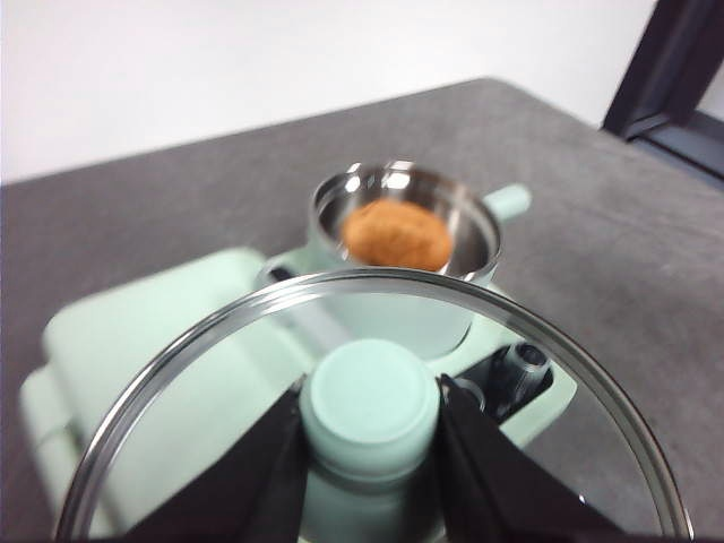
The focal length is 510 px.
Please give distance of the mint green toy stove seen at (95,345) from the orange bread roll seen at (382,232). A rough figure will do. Approx. 221 mm.
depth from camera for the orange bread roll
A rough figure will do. Approx. 415 mm.
